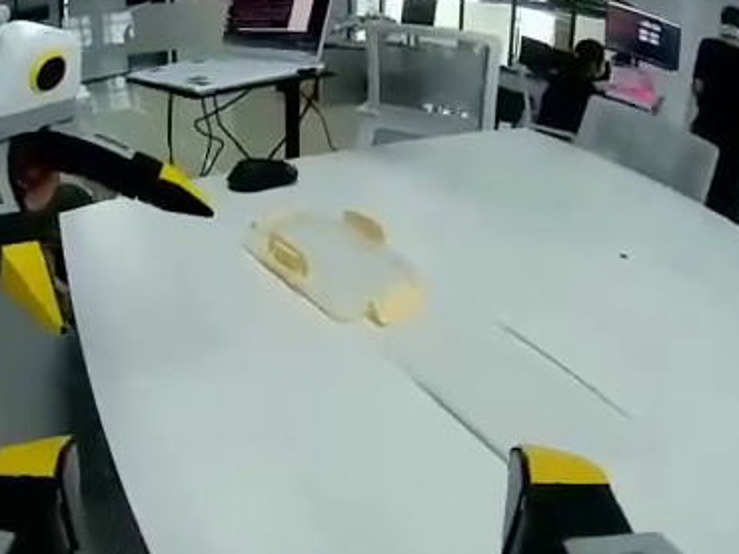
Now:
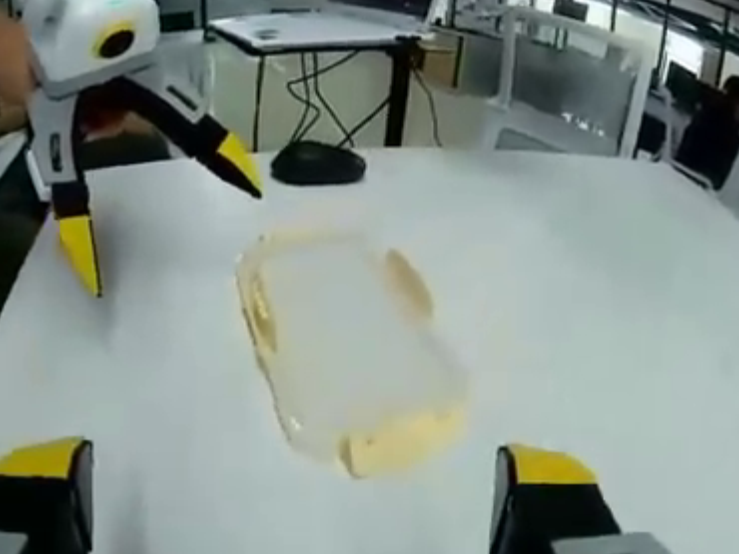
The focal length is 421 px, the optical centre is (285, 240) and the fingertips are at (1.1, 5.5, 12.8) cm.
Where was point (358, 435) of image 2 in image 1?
[376, 301]
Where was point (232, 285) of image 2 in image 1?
[246, 256]
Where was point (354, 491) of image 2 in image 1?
[385, 333]
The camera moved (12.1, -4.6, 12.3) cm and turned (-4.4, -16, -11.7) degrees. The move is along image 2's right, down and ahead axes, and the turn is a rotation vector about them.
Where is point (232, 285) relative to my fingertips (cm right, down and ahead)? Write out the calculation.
Same point in image 1: (246, 256)
Lens distortion: small
With the camera's turn undone = (246, 256) rotated by (4.4, 16, 11.7) degrees = (365, 227)
Shift in x = 365 - 232 = 133 px
Pixels from centre = 365 - 285 = 80 px
Depth = (focal length × move right - pixels from centre × move ahead) / shift = (421 × 12.1 - 80 × 12.3) / 133 = (5094.1 - 984) / 133 = 4110.1 / 133 = 30.9 cm
Right of the camera = (x - centre x) × depth / focal length = (232 - 285) × 30.9 / 421 = -3.9 cm
Down from the camera = (y - centre y) × depth / focal length = (285 - 240) × 30.9 / 421 = 3.3 cm
From the fingertips = (right, down, depth) - fingertips = (-3.9, 3.3, 30.9) - (1.1, 5.5, 12.8) = (-5.0, -2.2, 18.1) cm
Between the fingers? no
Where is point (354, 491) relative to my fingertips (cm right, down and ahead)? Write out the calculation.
Same point in image 1: (385, 333)
Lens distortion: too large to triangulate
Depth by eye ≈ 17.5 cm
Right of the camera ≈ 3.3 cm
Down from the camera ≈ 12.0 cm
From the fingertips = (right, down, depth) - fingertips = (3.3, 12.0, 17.5) - (1.1, 5.5, 12.8) = (2.2, 6.5, 4.7) cm
Between the fingers? no
